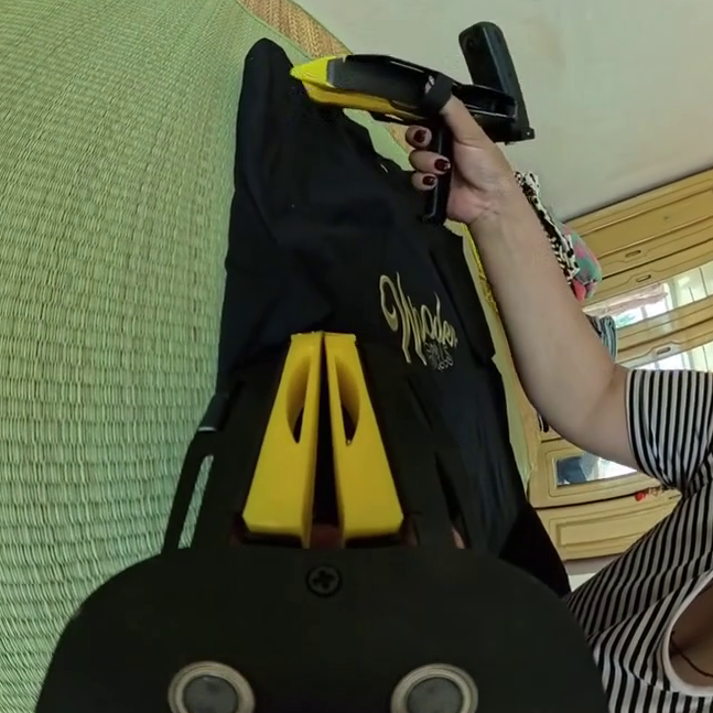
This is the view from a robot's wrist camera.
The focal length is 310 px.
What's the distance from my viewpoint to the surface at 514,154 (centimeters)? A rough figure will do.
93 centimeters

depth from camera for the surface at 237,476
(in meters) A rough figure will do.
0.07 meters

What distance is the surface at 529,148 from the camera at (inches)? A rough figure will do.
35 inches

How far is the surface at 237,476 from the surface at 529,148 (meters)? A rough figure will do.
1.33 meters

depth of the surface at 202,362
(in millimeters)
133 millimeters

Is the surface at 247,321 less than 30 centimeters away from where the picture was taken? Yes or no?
yes

